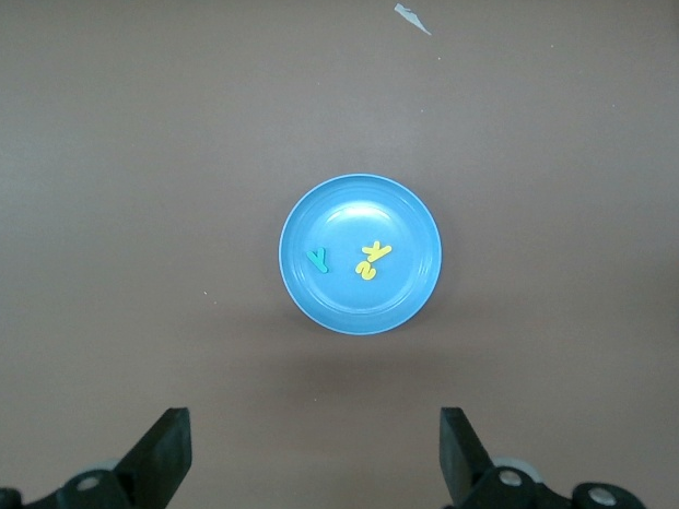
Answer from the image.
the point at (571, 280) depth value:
53 cm
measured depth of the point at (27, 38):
54 cm
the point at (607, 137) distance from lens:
51 cm
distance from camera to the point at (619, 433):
55 cm
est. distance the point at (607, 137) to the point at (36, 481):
89 cm
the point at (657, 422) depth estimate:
54 cm
